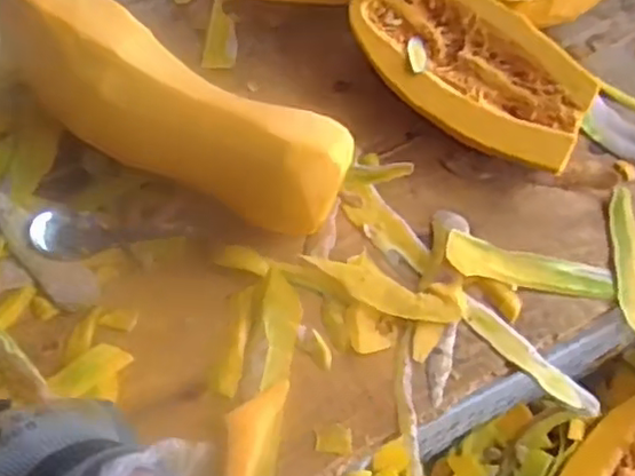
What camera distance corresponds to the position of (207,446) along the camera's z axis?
455 mm

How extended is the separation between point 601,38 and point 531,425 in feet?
1.295

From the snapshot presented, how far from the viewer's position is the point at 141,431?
453mm

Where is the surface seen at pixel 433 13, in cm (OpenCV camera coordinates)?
(10.0, -20.1, 66.0)

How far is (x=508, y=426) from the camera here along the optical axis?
29.52 inches

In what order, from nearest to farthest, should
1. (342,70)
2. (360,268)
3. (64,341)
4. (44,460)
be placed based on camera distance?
(44,460) → (64,341) → (360,268) → (342,70)

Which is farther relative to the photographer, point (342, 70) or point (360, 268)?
point (342, 70)

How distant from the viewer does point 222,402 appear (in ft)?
1.571

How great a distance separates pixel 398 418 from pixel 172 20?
18.38 inches

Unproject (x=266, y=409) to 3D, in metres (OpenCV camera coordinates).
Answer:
(-0.036, 0.117, 0.482)

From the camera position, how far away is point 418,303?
21.33 inches

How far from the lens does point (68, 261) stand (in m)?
0.533

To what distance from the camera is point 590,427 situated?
0.759 metres

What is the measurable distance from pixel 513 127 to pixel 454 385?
0.225 meters

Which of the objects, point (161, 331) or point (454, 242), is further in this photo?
point (454, 242)

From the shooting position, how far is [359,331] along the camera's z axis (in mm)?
527

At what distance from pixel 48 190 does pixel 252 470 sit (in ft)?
0.953

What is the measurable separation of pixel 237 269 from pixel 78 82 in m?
0.198

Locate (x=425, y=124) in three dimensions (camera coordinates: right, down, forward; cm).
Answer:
(9.3, -10.1, 65.4)

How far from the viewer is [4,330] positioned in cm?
48.7

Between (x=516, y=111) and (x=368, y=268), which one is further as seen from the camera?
(x=516, y=111)

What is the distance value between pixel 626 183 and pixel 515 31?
0.517 feet

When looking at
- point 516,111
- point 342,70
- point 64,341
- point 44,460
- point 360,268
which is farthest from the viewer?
point 342,70
